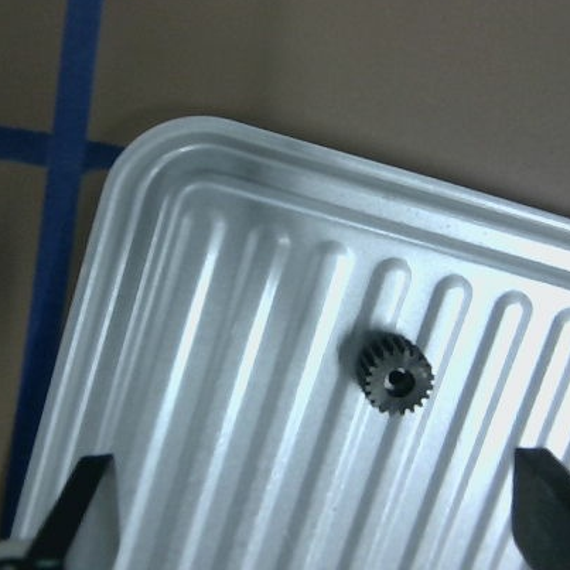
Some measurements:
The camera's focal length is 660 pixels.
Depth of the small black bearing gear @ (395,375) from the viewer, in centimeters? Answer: 19.8 centimeters.
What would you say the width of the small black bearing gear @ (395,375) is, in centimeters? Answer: 2.2 centimeters.
